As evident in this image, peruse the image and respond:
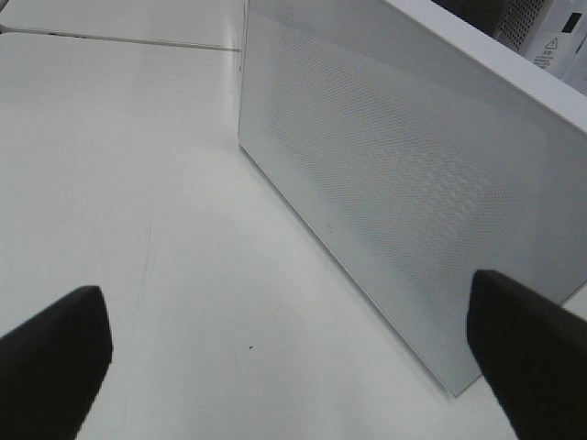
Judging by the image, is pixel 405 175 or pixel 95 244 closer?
pixel 405 175

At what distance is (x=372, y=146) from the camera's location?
11.42 inches

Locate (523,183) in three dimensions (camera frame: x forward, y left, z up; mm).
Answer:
(210, -107, 7)

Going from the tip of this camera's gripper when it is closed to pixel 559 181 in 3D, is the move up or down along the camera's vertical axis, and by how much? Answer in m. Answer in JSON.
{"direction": "up", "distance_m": 0.039}

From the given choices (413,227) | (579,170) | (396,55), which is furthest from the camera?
(413,227)

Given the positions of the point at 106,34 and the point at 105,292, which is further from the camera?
the point at 106,34

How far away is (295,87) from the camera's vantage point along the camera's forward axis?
1.128ft

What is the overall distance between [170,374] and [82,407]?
0.21m

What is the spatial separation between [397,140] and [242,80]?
0.19 metres

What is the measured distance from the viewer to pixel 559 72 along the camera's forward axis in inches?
17.24

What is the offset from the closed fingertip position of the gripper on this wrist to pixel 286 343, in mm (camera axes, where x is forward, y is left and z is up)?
(207, 4, -72)

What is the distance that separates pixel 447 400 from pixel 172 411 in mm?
182

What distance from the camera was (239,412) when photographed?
293 mm

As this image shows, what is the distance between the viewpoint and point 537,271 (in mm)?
220

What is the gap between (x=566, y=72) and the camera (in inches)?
17.24

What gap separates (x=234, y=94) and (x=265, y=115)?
0.15 m

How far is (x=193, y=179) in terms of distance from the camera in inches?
17.02

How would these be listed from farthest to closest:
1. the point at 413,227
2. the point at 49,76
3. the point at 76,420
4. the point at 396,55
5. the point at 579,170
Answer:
the point at 49,76, the point at 413,227, the point at 396,55, the point at 579,170, the point at 76,420

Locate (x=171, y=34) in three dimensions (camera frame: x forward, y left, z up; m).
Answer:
(0.612, 0.161, 0.223)

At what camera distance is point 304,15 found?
1.004ft

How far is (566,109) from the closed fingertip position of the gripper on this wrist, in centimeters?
14.9

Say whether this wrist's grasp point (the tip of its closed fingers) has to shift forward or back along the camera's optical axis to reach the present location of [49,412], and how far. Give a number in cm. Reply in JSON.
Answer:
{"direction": "back", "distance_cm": 2.8}

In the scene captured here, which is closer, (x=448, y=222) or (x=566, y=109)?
(x=566, y=109)

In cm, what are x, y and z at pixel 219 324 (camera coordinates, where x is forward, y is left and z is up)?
(33.3, 5.3, -9.2)

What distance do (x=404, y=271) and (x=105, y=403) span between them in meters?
0.21

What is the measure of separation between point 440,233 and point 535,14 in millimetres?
278

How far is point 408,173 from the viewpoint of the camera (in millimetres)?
271
